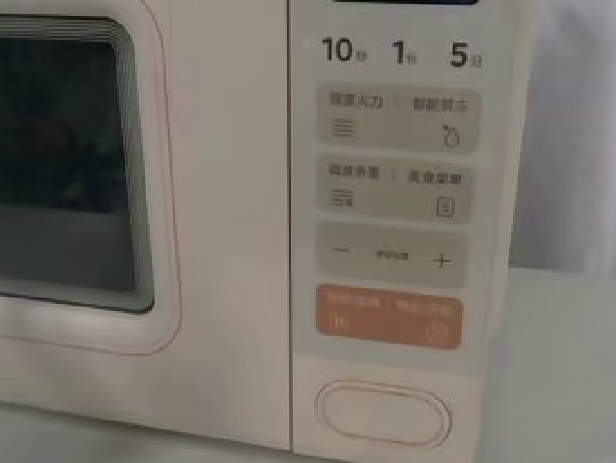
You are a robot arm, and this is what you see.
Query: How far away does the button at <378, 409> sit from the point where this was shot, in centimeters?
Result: Approximately 30.1 centimeters
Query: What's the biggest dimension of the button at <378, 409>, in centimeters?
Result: Approximately 5.7 centimeters
